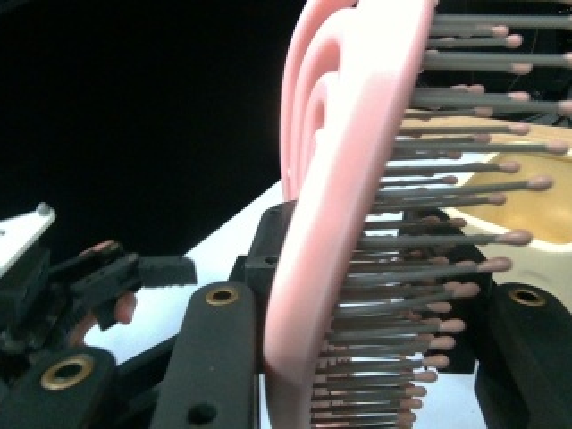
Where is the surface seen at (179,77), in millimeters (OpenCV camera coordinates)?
(-286, -371, 1072)

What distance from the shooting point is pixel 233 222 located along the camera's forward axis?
1.684 ft

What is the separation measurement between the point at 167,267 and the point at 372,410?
9.36 inches

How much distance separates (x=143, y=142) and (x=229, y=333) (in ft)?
3.616

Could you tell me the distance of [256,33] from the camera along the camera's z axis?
1.158 m

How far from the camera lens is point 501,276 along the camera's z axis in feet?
0.689

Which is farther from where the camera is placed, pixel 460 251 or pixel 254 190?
pixel 254 190

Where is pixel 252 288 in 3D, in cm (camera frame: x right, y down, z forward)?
(-0.6, 1.5, 7.7)

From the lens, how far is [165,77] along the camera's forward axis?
3.441 ft

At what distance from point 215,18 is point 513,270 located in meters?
1.084

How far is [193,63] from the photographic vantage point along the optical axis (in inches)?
42.53

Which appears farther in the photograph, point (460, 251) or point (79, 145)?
point (79, 145)

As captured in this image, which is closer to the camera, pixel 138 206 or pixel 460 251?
pixel 460 251

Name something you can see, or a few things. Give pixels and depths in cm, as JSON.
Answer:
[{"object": "bristles", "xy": [435, 224], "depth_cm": 7.6}]

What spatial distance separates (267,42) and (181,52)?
0.278m

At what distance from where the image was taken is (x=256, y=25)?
1.150m

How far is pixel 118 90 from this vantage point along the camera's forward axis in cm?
99.5

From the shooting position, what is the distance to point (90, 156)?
1011mm
